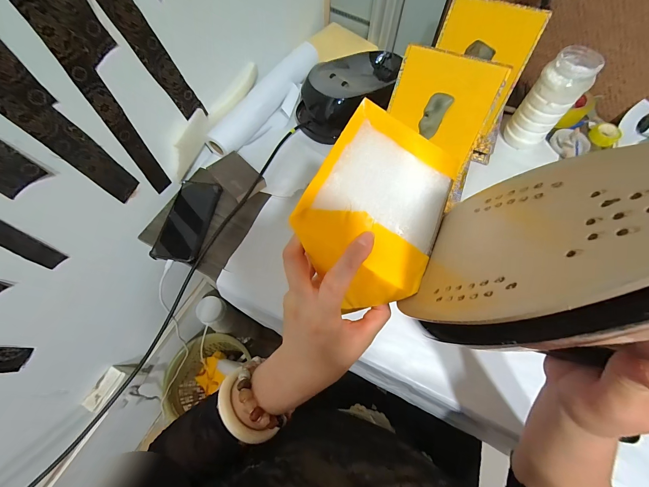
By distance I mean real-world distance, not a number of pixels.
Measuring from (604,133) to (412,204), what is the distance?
0.664m

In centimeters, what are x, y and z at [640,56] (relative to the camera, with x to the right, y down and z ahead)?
(61.8, -36.5, 54.6)

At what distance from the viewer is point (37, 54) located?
30.8cm

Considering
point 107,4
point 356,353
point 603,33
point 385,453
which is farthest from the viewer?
point 603,33

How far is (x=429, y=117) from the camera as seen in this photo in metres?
0.446

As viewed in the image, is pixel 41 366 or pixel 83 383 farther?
pixel 83 383

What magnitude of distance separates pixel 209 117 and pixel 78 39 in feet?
0.732

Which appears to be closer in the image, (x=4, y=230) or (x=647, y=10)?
(x=4, y=230)

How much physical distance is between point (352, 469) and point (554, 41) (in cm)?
85.9

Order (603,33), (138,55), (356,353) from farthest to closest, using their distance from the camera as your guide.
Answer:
1. (603,33)
2. (138,55)
3. (356,353)

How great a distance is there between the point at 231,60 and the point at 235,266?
42.5 centimetres

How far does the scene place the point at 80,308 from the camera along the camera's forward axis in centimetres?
48.6

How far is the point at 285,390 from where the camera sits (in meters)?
0.248

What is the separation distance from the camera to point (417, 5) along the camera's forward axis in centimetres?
63.6

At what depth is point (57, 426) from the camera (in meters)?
0.556

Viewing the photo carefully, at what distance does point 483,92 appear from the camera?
0.415 meters

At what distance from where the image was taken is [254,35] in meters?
0.603

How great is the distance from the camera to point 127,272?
535mm

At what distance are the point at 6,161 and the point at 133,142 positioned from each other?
160mm

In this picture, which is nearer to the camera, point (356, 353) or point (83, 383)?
point (356, 353)

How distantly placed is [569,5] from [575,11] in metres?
0.016

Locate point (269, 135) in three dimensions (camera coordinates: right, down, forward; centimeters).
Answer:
(-12.1, -23.8, 61.7)

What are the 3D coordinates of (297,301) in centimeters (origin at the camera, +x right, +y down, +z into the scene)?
(-2.2, 4.7, 23.0)
